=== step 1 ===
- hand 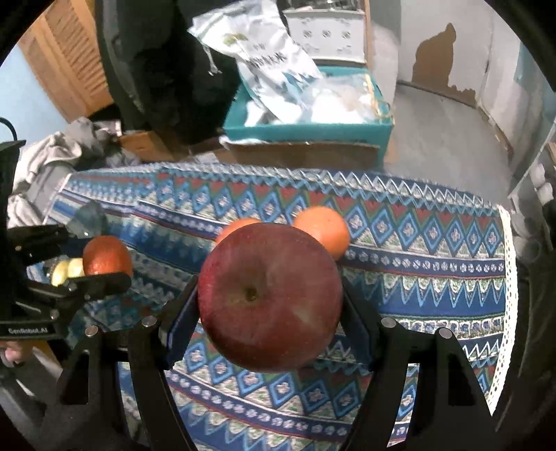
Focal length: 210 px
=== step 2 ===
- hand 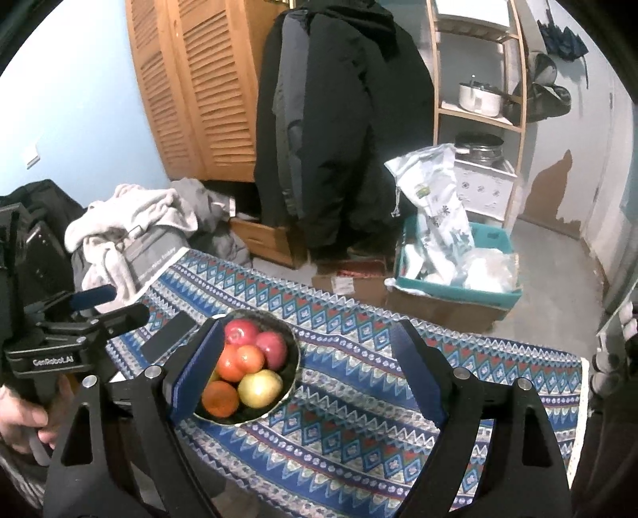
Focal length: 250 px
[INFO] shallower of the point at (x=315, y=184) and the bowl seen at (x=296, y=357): The bowl seen at (x=296, y=357)
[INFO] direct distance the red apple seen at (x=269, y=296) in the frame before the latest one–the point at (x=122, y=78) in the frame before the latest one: 28.3 inches
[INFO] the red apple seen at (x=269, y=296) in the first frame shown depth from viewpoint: 2.9 inches
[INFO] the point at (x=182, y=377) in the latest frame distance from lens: 2.6 inches
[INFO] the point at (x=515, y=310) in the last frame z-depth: 29.8 inches
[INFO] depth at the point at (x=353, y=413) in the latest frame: 13.0 inches
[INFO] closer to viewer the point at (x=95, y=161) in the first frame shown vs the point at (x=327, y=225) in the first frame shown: The point at (x=327, y=225) in the first frame shown
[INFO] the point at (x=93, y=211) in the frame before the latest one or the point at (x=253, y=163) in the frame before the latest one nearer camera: The point at (x=93, y=211) in the frame before the latest one
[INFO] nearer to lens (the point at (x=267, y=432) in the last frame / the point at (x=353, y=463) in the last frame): The point at (x=353, y=463) in the last frame
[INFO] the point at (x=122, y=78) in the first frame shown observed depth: 16.2 inches
